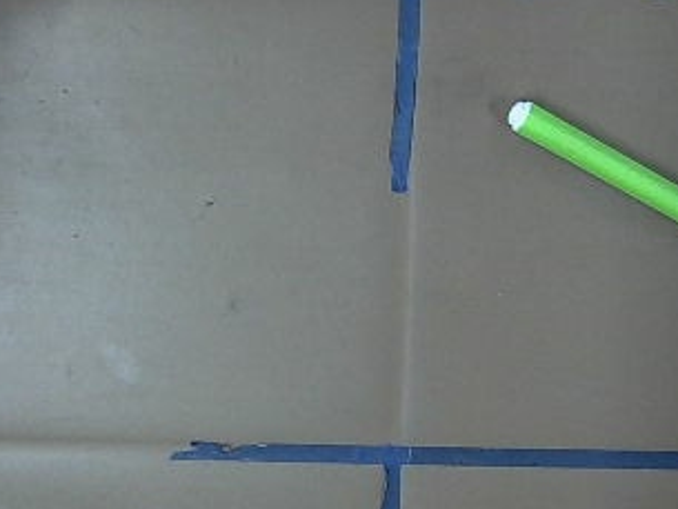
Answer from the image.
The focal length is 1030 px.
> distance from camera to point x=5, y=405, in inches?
21.1 inches
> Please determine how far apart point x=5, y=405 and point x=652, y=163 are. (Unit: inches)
13.5 inches
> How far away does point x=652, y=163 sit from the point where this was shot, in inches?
19.1 inches
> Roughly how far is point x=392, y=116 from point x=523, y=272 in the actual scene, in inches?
4.0 inches
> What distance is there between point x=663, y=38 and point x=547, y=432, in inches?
8.1 inches
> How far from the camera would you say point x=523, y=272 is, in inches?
19.9 inches
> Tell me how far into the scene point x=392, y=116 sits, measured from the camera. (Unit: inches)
19.2 inches
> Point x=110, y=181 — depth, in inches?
19.8 inches
